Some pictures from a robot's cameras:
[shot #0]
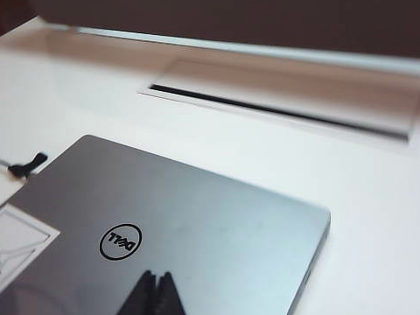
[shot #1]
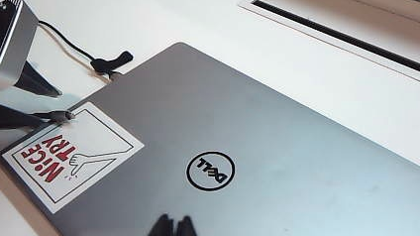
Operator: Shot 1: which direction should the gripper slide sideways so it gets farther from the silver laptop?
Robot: Left
